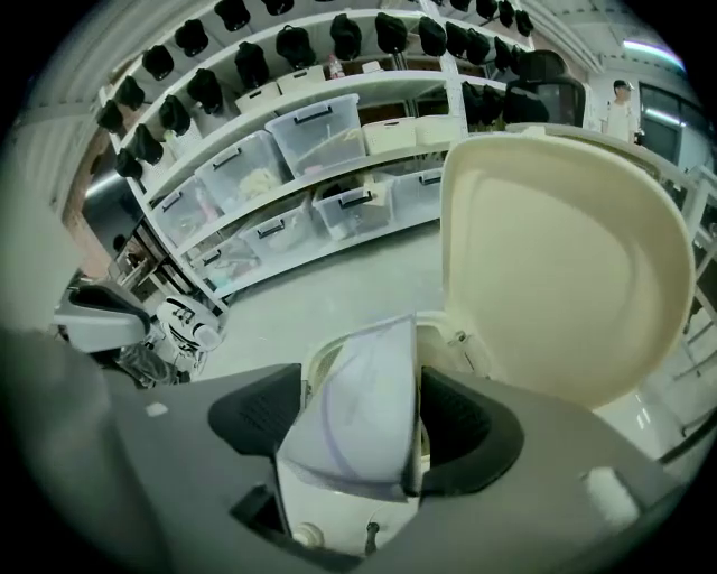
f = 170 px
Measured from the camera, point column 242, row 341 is 900 mm away.
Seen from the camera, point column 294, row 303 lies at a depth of 1015 mm.
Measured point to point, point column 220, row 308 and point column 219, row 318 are 87 mm apart.
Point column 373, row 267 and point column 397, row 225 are 298 mm apart.
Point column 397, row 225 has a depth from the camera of 998 mm.
